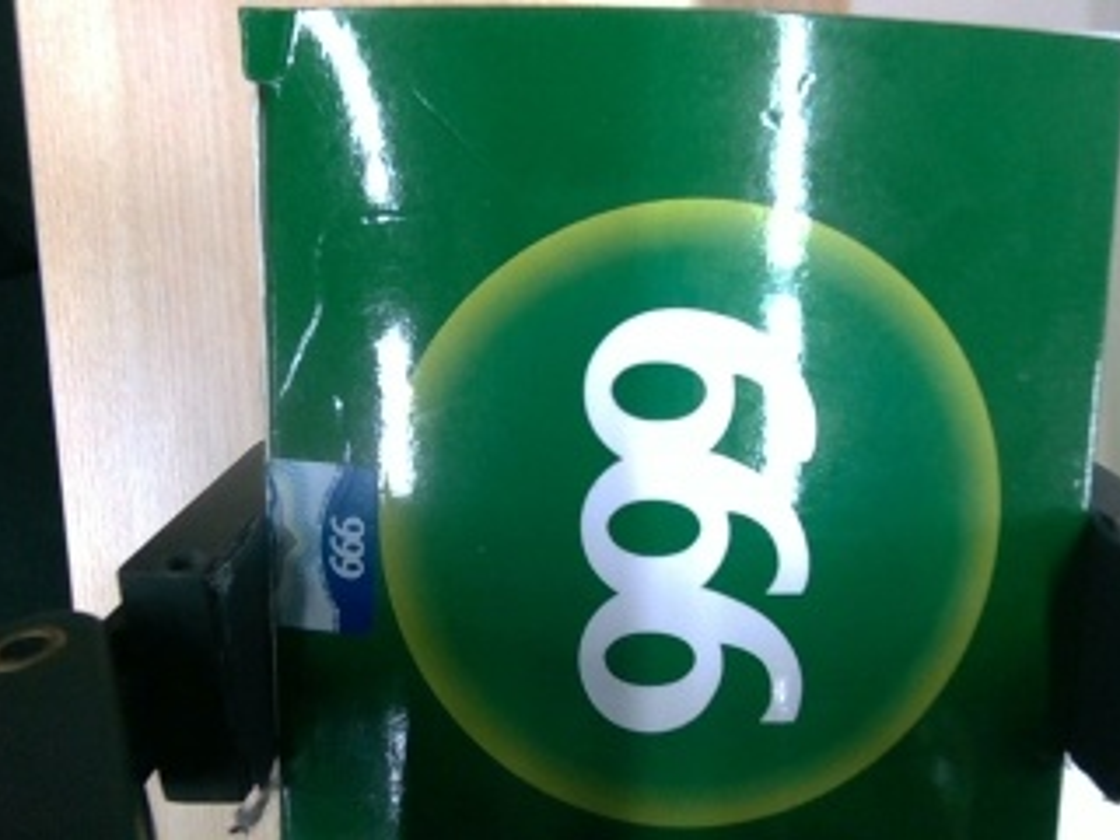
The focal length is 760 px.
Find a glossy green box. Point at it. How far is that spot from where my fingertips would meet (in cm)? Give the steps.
Where the fingertips would meet: pixel (646, 463), depth ≈ 11.2 cm
Glossy green box: pixel (687, 250), depth ≈ 6.7 cm
Forward = object depth - fingertip depth = 6.7 - 11.2 = -4.5 cm
Right of the fingertips ≈ 0.0 cm
Down from the fingertips ≈ -2.1 cm
Distance = sqrt(forward^2 + right^2 + down^2) = sqrt((-4.5)^2 + 0.0^2 + (-2.1)^2) = 5.0 cm
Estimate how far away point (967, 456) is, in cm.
7.1
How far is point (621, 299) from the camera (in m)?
0.07
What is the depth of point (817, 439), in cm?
7.0
